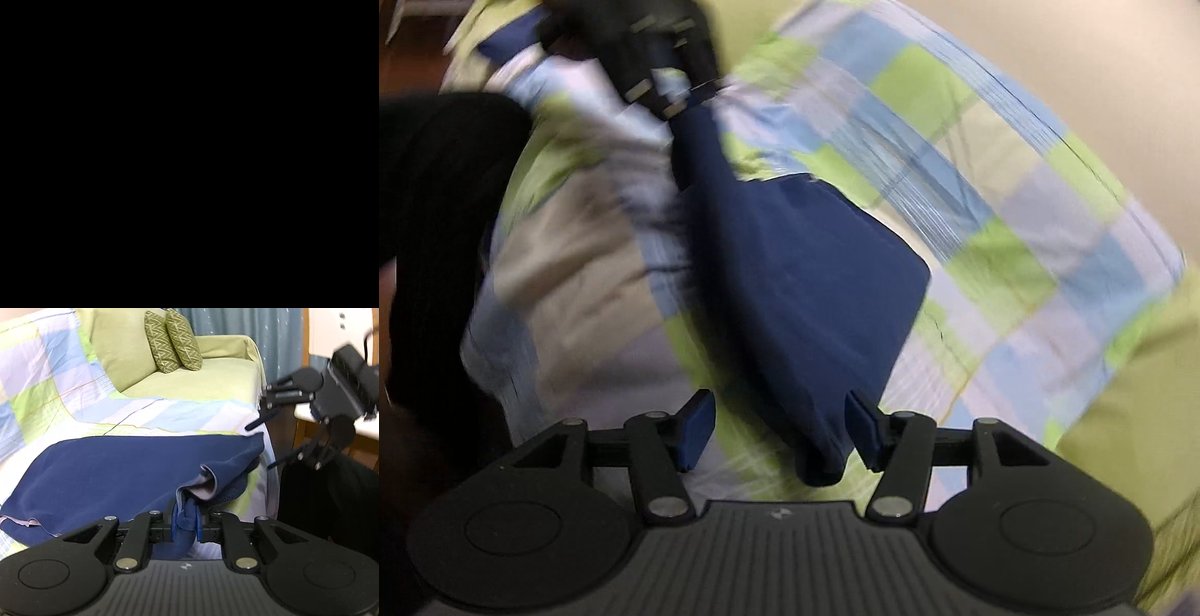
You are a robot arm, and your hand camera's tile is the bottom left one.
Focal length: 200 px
How much extra distance from the camera does the wooden chair located at (343, 333) have compared with the surface at (294, 384)?
About 0.329 m
Based on this photo, what's the distance between the green sofa located at (209, 374) and the wooden chair located at (343, 333)?
About 0.680 m
How far away does the checked sheet located at (38, 382) sit from the point where this was shot?
About 0.431 m
Between the surface at (114, 363) and the green sofa located at (209, 374), what's closest to the camera?
The surface at (114, 363)
Given 0.2 m, is the surface at (240, 407) nearer the camera than that? Write 1 for yes and 0 for no.
0
Which has more distance from the camera: the surface at (165, 354) or the surface at (350, 376)?
The surface at (165, 354)
